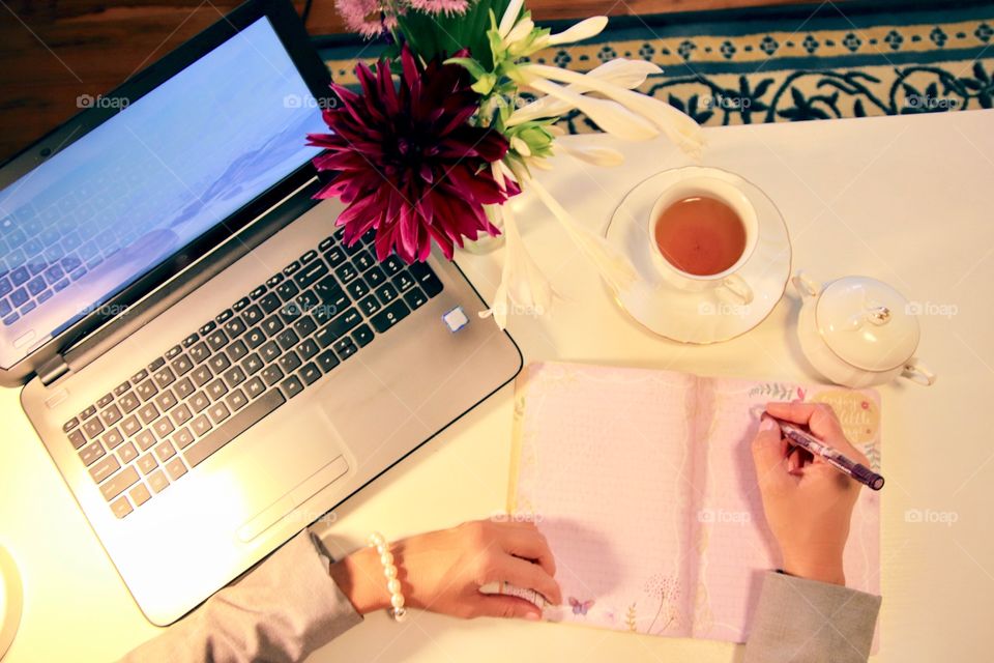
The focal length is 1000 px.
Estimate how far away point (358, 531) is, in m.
0.83
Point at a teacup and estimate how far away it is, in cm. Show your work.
Location: (732, 203)
Edges: (696, 169), (714, 287)
Size in pixels = √((714 − 696)² + (287 − 169)²) = 119 px
Physical size ≈ 9.1 cm
Depth = focal length × physical size / size in pixels = 1000 × 9.1 / 119 = 76.5 cm
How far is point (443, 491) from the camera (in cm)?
83.2
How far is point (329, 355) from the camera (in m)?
0.81
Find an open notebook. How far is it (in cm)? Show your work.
Location: (664, 493)
Edges: (512, 462), (878, 537)
Size in pixels = √((878 − 512)² + (537 − 462)²) = 374 px
Physical size ≈ 30.4 cm
Depth = focal length × physical size / size in pixels = 1000 × 30.4 / 374 = 81.3 cm
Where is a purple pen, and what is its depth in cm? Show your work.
Location: (829, 455)
Edges: (767, 415), (882, 487)
Size in pixels = √((882 − 767)² + (487 − 415)²) = 136 px
Physical size ≈ 10.3 cm
Depth = focal length × physical size / size in pixels = 1000 × 10.3 / 136 = 75.7 cm
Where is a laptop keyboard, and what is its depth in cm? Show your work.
Location: (243, 366)
Edges: (91, 468), (424, 263)
Size in pixels = √((424 − 91)² + (468 − 263)²) = 391 px
Physical size ≈ 31.8 cm
Depth = focal length × physical size / size in pixels = 1000 × 31.8 / 391 = 81.3 cm
